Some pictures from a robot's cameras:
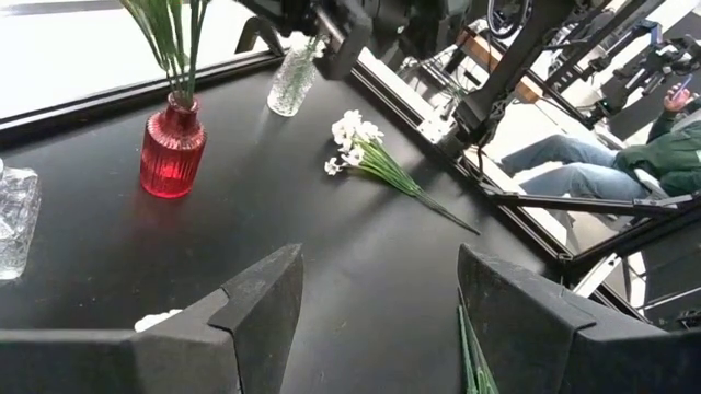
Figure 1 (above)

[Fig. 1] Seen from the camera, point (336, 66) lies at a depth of 28.0 centimeters.
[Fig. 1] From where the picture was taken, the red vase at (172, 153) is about 36.6 centimeters away.
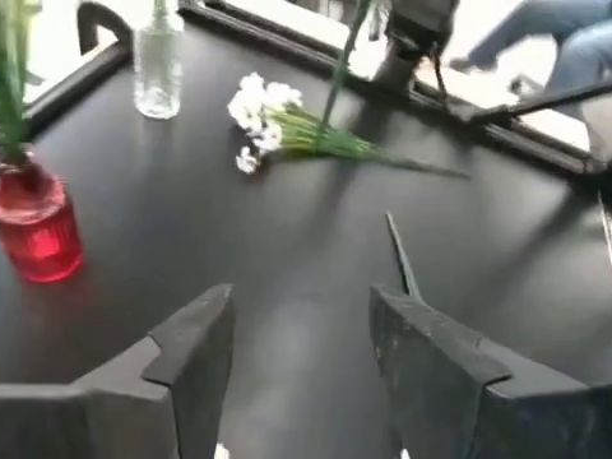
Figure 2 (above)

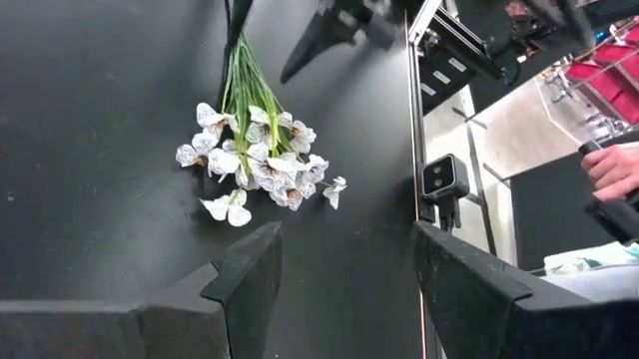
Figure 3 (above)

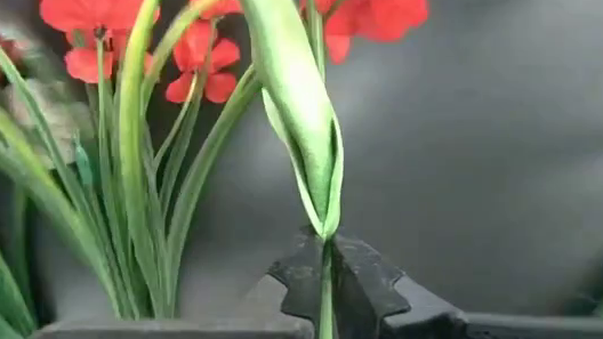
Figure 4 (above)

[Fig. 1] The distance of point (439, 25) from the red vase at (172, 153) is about 30.6 centimeters.
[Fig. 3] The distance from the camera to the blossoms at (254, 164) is 25.0 centimeters.
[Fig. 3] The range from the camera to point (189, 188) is 24.1 centimeters.
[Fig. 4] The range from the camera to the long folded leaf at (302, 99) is 10.4 centimeters.
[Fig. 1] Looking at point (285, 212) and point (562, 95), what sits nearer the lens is point (285, 212).
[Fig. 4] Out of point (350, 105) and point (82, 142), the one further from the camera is point (350, 105).
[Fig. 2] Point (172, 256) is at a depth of 40.1 centimeters.
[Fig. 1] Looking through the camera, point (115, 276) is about 34.2 centimeters away.
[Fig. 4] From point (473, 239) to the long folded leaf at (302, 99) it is 17.4 centimeters.
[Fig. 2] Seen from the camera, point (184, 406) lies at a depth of 6.1 centimeters.
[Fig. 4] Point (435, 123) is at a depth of 22.2 centimeters.
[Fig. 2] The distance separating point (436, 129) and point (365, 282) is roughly 33.8 centimeters.
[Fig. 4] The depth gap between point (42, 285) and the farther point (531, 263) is 8.2 centimeters.
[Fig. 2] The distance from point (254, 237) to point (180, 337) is 37.1 centimeters.
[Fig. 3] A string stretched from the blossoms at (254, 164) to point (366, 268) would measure 14.2 centimeters.
